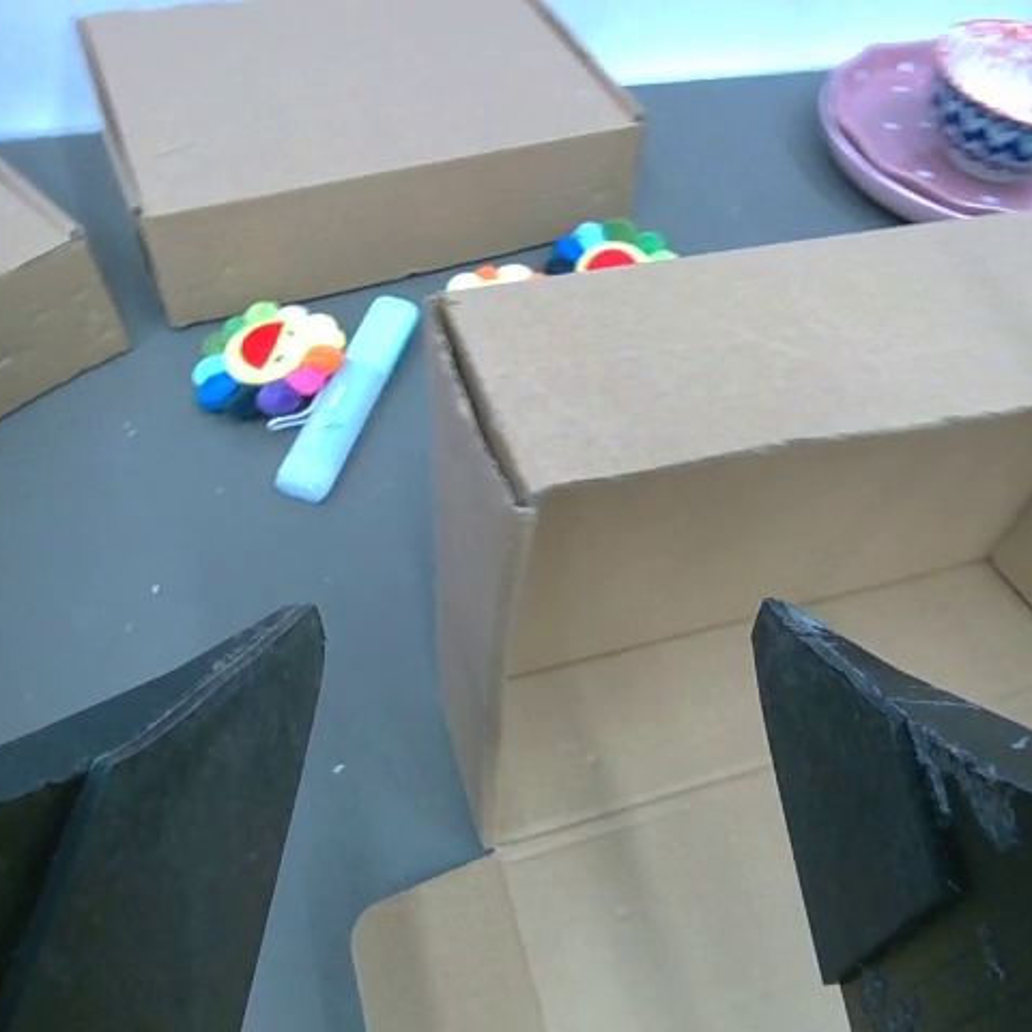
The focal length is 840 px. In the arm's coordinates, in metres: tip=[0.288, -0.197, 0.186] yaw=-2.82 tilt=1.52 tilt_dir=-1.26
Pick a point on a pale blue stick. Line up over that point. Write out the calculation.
Pale blue stick: at (314, 461)
Spot straight below the gripper: (486, 874)
Offset right in the image ≈ -0.080 m
Offset up in the image ≈ 0.161 m
Image right, in the arm's axes = (cos(yaw), sin(yaw)) = (cos(-2.82), sin(-2.82)) = (-0.949, -0.316)
Image up, in the arm's axes = (-sin(yaw), cos(yaw)) = (0.316, -0.949)
Move = offset right × image right + offset up × image up = -0.080 × (-0.949, -0.316) + 0.161 × (0.316, -0.949) = (0.127, -0.128) m
Target = tip + move = (0.288, -0.197) + (0.127, -0.128) = (0.415, -0.325) m
Length of the move = √(0.127² + (-0.128)²) = 0.180 m
Lined up before moving (within 0.02 m)? 0.180 ≥ 0.02, so no
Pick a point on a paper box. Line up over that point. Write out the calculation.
Paper box: at (310, 149)
Spot straight below the gripper: (486, 874)
Offset right in the image ≈ -0.099 m
Offset up in the image ≈ 0.309 m
Image right, in the arm's axes = (cos(yaw), sin(yaw)) = (cos(-2.82), sin(-2.82)) = (-0.949, -0.316)
Image up, in the arm's axes = (-sin(yaw), cos(yaw)) = (0.316, -0.949)
Move = offset right × image right + offset up × image up = -0.099 × (-0.949, -0.316) + 0.309 × (0.316, -0.949) = (0.192, -0.262) m
Target = tip + move = (0.288, -0.197) + (0.192, -0.262) = (0.480, -0.459) m
Length of the move = √(0.192² + (-0.262)²) = 0.325 m
Lined up before moving (within 0.02 m)? 0.325 ≥ 0.02, so no
